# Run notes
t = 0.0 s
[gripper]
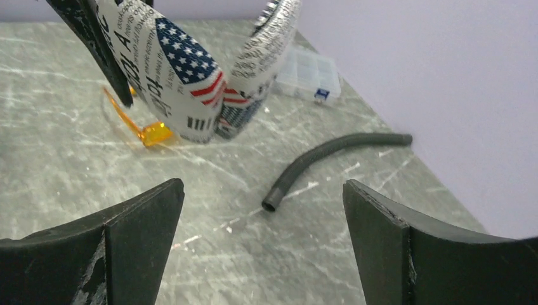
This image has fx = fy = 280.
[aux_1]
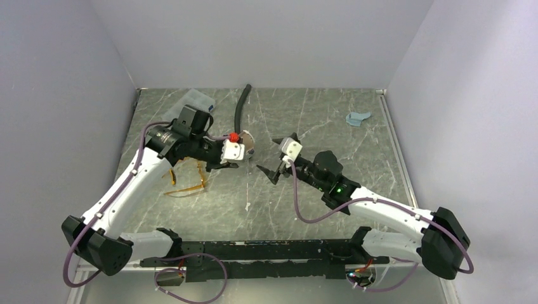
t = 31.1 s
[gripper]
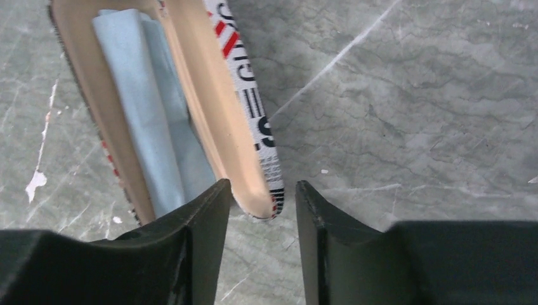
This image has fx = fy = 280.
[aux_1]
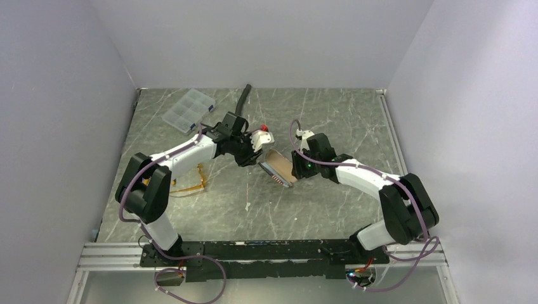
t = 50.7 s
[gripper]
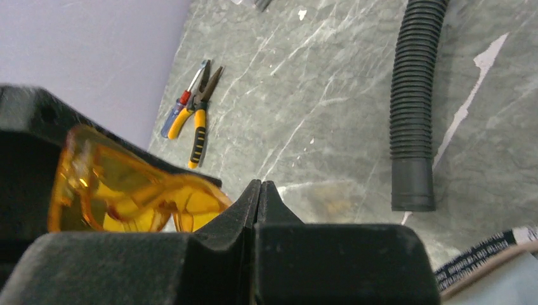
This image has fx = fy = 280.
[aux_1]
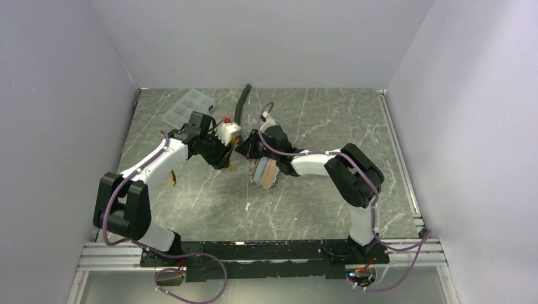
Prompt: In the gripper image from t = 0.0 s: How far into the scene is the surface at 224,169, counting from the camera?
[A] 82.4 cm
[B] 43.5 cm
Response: [B]

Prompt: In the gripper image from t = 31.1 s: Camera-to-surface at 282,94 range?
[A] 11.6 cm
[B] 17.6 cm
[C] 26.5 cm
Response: [B]

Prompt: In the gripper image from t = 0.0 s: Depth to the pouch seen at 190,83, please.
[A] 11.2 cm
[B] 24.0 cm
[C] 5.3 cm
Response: [A]

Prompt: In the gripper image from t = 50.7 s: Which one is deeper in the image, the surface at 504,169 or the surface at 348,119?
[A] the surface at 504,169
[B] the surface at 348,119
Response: [B]

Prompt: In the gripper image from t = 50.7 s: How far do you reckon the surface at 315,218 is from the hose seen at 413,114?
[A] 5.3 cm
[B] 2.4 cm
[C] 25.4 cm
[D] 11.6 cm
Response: [D]

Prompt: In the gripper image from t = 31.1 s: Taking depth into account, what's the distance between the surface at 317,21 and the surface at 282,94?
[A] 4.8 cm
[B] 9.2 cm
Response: [A]

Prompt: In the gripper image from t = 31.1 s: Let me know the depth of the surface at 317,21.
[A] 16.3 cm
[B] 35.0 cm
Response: [A]

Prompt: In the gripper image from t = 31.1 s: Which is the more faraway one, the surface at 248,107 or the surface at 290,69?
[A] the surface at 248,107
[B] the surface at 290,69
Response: [B]

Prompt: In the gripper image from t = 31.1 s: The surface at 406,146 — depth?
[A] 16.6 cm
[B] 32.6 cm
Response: [A]

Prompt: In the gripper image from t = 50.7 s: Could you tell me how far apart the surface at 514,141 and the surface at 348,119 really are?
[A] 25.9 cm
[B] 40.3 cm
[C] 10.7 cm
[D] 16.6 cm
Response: [C]

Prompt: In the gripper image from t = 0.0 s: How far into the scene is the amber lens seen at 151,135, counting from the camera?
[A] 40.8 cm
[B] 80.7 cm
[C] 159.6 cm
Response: [A]

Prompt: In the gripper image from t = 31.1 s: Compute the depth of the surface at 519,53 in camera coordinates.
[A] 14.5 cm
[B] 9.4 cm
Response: [A]

